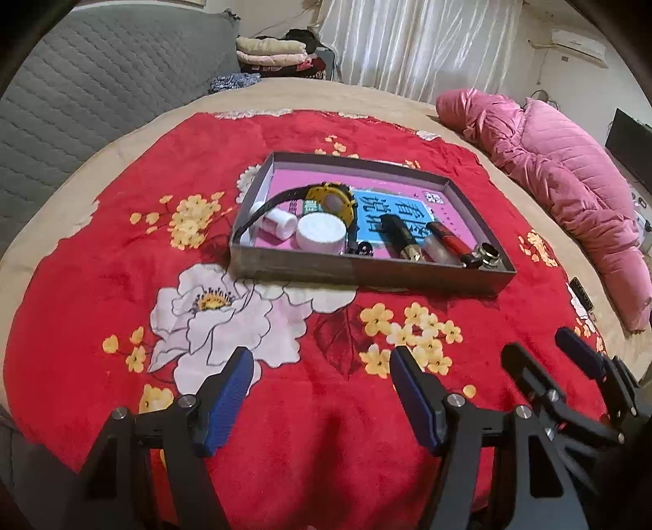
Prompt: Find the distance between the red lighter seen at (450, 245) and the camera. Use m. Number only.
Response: 0.226

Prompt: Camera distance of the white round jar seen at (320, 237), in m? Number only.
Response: 0.233

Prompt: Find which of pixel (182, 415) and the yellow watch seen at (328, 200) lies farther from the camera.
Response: yellow watch seen at (328, 200)

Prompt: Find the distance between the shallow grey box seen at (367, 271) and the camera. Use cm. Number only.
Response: 21.6

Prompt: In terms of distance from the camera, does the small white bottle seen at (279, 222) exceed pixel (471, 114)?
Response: Nope

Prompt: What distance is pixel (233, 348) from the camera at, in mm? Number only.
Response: 173

